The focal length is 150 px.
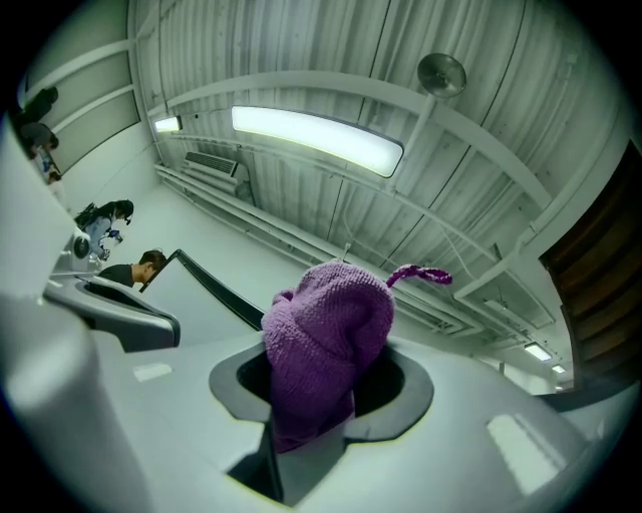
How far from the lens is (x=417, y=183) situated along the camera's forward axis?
37.11 inches

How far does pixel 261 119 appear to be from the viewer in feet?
2.441

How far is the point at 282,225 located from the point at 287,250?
38.9 centimetres

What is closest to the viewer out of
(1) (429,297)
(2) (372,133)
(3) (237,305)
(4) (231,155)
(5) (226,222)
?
(3) (237,305)

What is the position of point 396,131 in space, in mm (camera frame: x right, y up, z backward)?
(486, 791, -763)

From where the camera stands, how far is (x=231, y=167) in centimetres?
140.8

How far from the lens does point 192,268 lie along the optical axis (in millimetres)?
223

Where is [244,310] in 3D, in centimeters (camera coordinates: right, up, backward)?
(-8.4, -6.1, -15.0)

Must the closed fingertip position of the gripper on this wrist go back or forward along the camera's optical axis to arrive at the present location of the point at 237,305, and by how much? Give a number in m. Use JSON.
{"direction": "forward", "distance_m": 0.049}

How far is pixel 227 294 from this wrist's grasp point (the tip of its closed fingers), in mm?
127

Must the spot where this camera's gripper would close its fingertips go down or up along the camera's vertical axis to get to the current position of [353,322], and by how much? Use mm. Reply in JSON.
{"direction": "up", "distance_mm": 25}

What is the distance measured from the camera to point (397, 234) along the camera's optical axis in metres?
1.340

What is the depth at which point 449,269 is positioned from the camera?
4.095ft

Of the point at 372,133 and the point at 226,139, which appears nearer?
the point at 372,133

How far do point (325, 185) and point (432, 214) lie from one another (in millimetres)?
929

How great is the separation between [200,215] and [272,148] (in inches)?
75.39

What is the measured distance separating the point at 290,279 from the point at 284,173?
1.156 m

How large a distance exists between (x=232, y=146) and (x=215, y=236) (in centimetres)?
121.4

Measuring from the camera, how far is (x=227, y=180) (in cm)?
159.5

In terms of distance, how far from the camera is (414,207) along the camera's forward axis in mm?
856

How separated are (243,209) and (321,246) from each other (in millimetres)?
979

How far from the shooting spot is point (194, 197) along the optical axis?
86.23 inches

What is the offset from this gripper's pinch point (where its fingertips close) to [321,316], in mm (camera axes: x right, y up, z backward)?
(7, 28, 48)

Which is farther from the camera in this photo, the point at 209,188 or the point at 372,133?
the point at 209,188

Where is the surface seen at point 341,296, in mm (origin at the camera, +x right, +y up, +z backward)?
(8, -17, -60)

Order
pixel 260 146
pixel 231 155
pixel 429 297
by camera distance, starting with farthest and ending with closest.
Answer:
pixel 231 155 > pixel 429 297 > pixel 260 146

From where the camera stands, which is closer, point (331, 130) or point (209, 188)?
point (331, 130)
